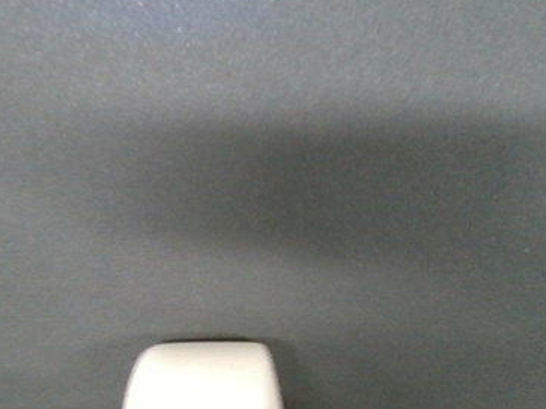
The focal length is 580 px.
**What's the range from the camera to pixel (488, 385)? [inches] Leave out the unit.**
5.8

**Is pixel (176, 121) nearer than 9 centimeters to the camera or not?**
nope

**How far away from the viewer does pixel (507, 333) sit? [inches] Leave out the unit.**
5.6

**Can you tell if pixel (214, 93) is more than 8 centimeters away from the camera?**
yep

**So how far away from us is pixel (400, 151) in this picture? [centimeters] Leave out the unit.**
13.3

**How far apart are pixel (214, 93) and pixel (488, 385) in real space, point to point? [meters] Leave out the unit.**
0.100

